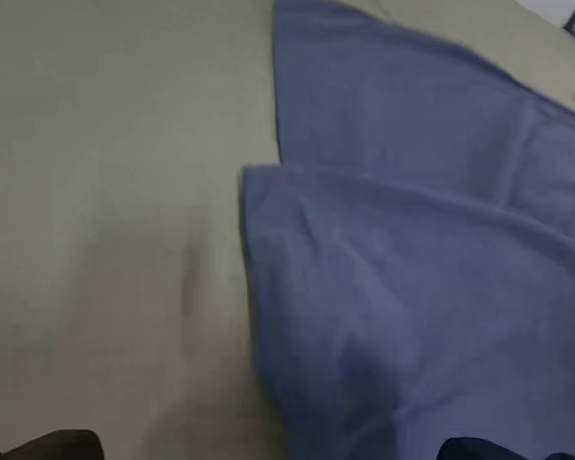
Q: I need to know: is the surface at (237, 231) over 0.079 m from the camera? Answer yes or no.
A: Yes.
Q: Quick one: depth of the surface at (466, 140)?
A: 0.258 m.
Q: Quick check: how far is the surface at (466, 140) from the surface at (237, 231)?
A: 0.189 m.
Q: the depth at the surface at (1, 221)?
A: 0.136 m.
Q: How far away from the viewer does the surface at (470, 105) sit?
A: 0.287 m.
Q: The surface at (445, 157) or the surface at (488, 398), farther from camera?
A: The surface at (445, 157).
